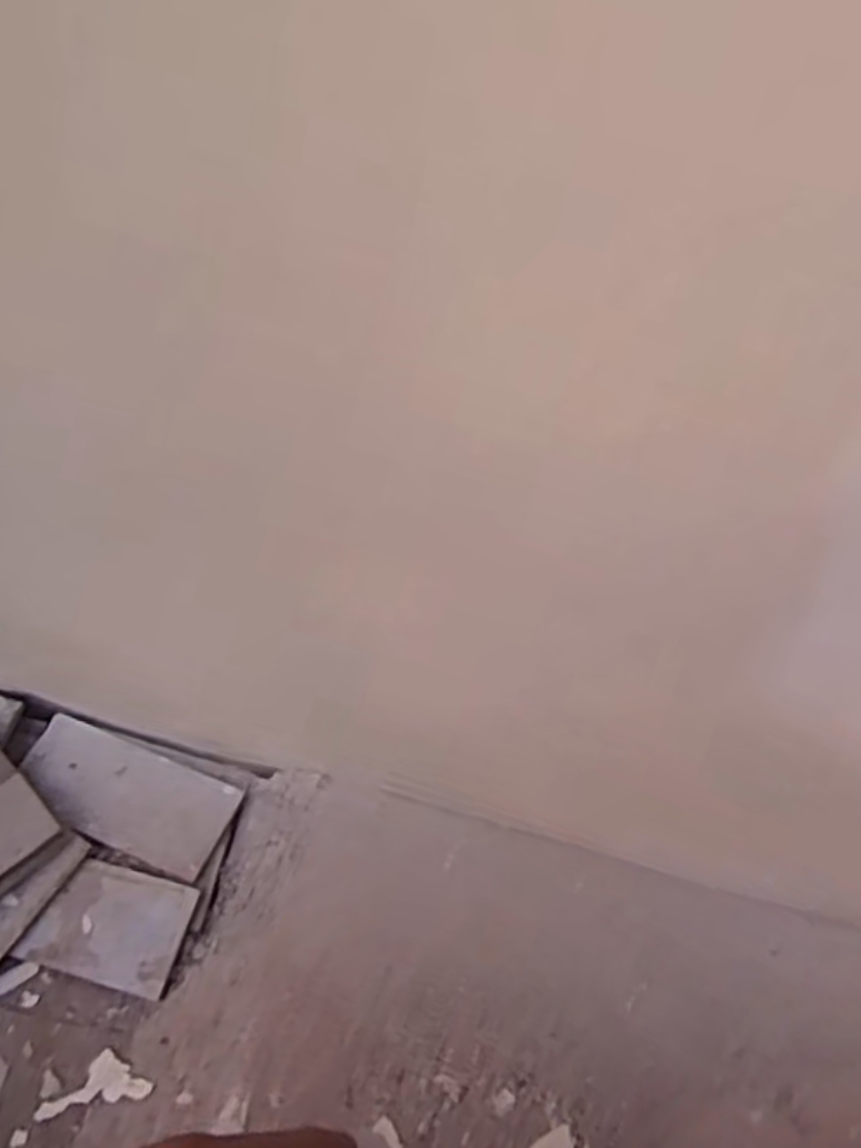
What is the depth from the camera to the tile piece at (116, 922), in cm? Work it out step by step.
Edges: (22, 937), (167, 984)
True span parallel to the image plane ≈ 12.3 cm
Apparent span = √((167 - 22)² + (984 - 937)²) = 152 px
Focal length ≈ 930 px
Depth = focal length × true span / apparent span = 930 × 12.3 / 152 = 75.3 cm
